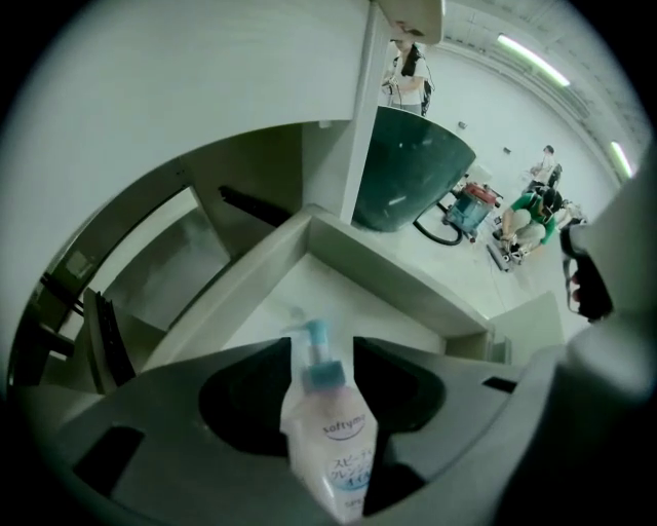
### Give me the range from the camera to the point at (412, 351). Use millimeters.
66 mm

### Which is the more faraway one, the point at (360, 190) or the point at (326, 175)?
the point at (360, 190)

### Figure out the depth difference between the point at (432, 237) and the closer point at (436, 162)
Use millimeters.
563 mm

